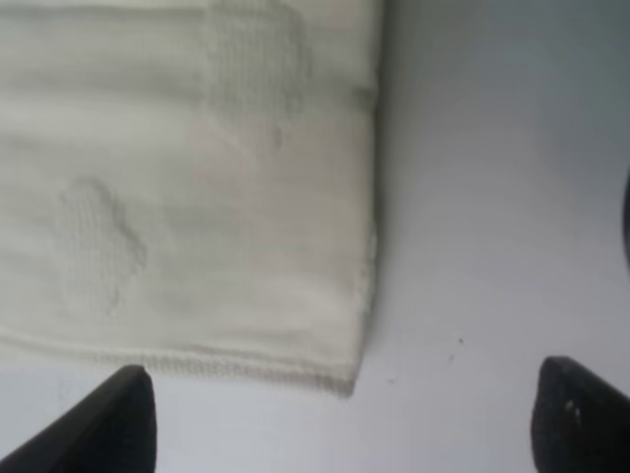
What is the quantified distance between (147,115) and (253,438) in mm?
105

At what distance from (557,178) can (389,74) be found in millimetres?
54

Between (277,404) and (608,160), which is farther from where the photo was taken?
(277,404)

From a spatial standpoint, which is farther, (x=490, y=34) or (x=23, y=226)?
(x=23, y=226)

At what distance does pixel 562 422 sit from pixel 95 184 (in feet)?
0.47

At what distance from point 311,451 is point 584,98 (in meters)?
0.13

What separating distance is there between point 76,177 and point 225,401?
0.273ft

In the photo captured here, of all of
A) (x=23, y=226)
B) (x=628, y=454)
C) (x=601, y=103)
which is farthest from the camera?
(x=23, y=226)

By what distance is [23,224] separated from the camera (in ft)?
0.62

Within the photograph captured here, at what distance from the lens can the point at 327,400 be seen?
18.6 cm

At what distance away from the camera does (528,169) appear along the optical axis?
164 millimetres

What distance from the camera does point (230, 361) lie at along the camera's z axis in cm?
18.8

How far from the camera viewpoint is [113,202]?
0.18 meters

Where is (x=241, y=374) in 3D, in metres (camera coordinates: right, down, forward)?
(-0.023, 0.044, 0.189)

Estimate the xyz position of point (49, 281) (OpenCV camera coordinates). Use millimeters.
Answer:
(-84, 15, 191)

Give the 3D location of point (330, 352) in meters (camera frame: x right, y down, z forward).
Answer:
(0.005, 0.036, 0.181)

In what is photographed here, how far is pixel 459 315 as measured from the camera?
17.5cm

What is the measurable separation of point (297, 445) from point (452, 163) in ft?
0.33

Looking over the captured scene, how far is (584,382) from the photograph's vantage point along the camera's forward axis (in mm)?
95

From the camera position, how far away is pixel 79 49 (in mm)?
174

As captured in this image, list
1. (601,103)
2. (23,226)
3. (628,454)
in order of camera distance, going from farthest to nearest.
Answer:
(23,226) → (601,103) → (628,454)

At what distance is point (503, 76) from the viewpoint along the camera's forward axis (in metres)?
0.16

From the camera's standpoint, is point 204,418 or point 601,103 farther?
point 204,418
